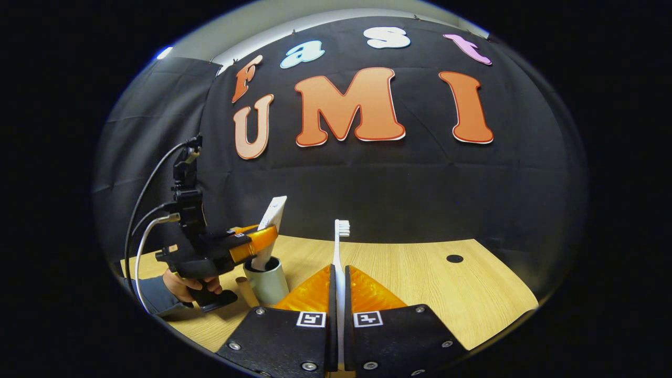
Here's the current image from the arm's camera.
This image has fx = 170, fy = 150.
does the camera sit more than 0.11 m from the desktop at column 436, row 283
Answer in JSON.
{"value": true}
does the camera sit more than 0.4 m from the cup at column 266, row 281
Answer in JSON.
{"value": false}
does the camera sit more than 0.8 m from the surface at column 471, row 188
Answer in JSON.
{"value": false}
